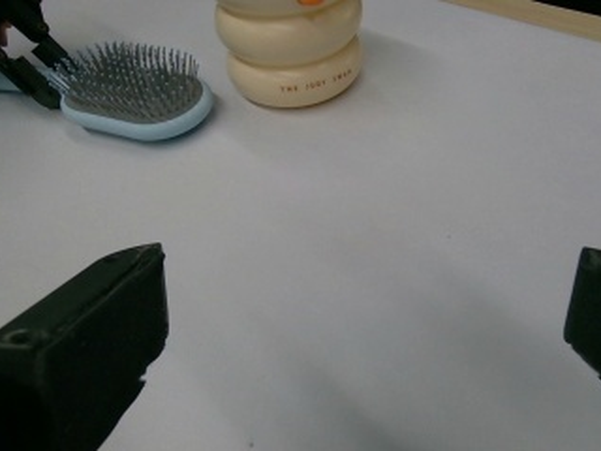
**Checking: how far is the spot at (216, 106) from my camera right now (centimetres)? Just the number.**
31.6

**In the actual world, the hairbrush seen at (134, 89) is how far from the spot at (352, 190) (centimetres)? Just the number.**
17.5

**please estimate depth for the spot at (372, 250)
I need it in centimetres. Just the number.**
20.8

**Of the two, the spot at (209, 264) and the hairbrush seen at (134, 89), which is closest to the camera?**
spot at (209, 264)

**checking depth order, the spot at (128, 66) or the spot at (200, 230) nearer the camera?**
spot at (200, 230)

**what depth is the spot at (352, 190) at
I need it in centimetres. Just the number.**
23.8

